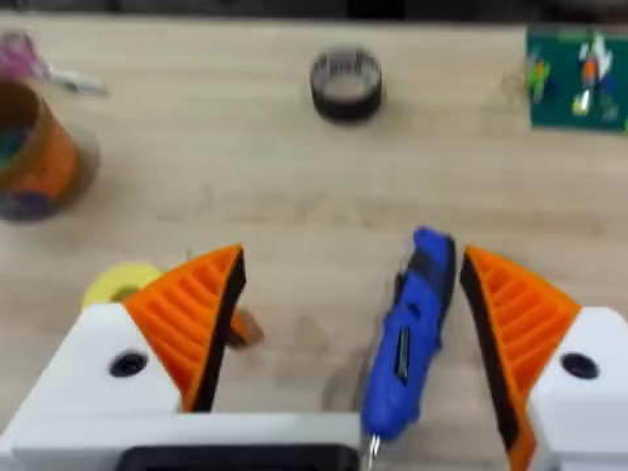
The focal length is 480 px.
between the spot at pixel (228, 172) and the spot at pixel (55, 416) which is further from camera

spot at pixel (228, 172)

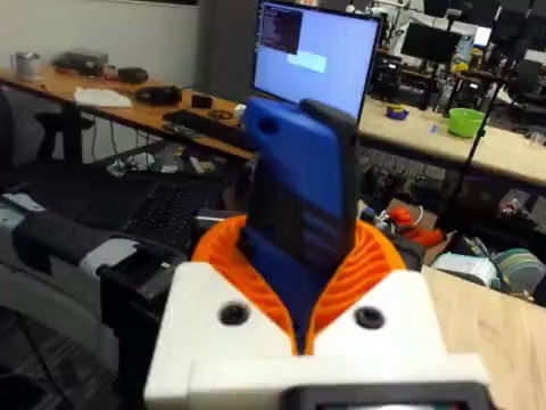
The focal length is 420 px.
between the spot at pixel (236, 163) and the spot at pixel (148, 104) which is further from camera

spot at pixel (148, 104)

